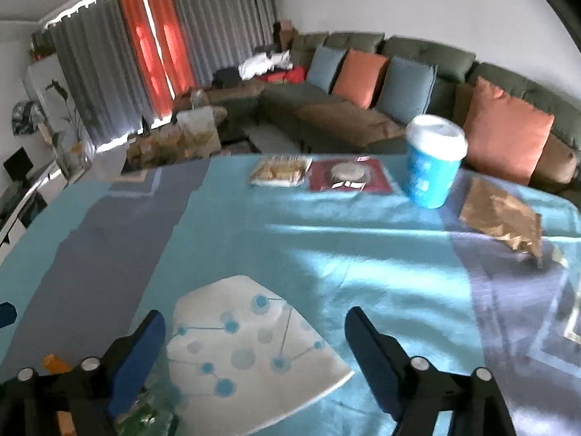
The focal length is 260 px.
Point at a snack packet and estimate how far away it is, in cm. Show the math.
Pixel: (280, 170)
Edge pixels: (253, 170), (307, 172)
Apparent span = √((307 - 253)² + (172 - 170)²) = 54 px
Actual span ≈ 5.8 cm
Distance from the camera = focal length × actual span / apparent span = 260 × 5.8 / 54 = 27.9 cm
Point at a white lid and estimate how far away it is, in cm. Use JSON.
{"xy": [436, 136], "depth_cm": 15.4}
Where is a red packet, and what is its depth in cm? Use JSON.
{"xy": [350, 174], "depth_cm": 24.4}
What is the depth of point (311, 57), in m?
1.894
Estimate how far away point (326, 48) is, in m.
1.571
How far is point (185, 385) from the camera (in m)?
0.103
